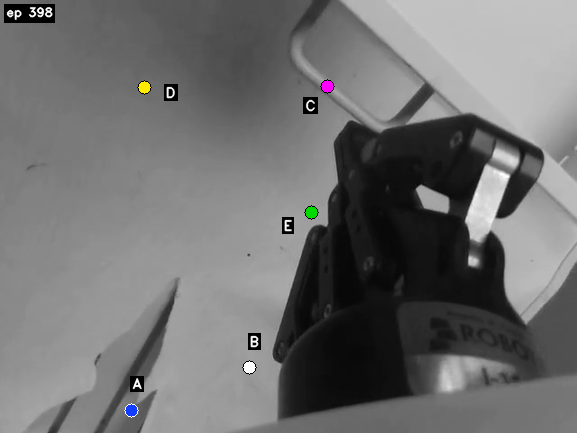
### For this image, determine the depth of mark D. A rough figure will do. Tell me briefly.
Approximately 18 inches.

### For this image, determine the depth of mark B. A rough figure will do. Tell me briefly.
Around 22 inches.

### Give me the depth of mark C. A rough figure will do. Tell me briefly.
19 inches, roughly.

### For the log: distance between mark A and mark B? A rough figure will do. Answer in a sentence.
The distance is about 5 inches.

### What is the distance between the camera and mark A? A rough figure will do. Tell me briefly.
Somewhere near 21 inches.

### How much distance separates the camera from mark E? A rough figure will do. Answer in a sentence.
I'd say 21 inches.

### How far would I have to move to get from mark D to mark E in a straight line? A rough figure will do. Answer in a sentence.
I get 7 inches.

